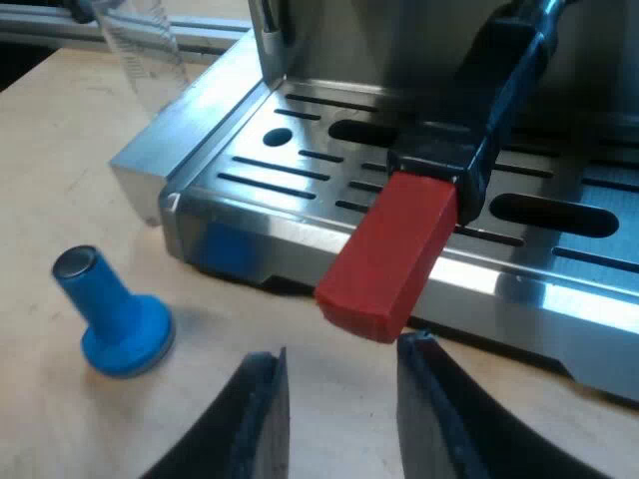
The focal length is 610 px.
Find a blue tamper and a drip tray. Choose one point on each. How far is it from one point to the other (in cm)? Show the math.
Blue tamper: at (110, 314), depth ≈ 32.0 cm
Drip tray: at (300, 169), depth ≈ 34.2 cm
Difference in the image plane ≈ 12.6 cm
Depth difference = 34.2 - 32.0 = 2.2 cm
Distance = √(difference in the image plane² + depth difference²) = √(12.6² + 2.2²) = 12.8 cm
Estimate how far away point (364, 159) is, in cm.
33.7
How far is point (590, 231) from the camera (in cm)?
28.2
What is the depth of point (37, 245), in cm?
43.4
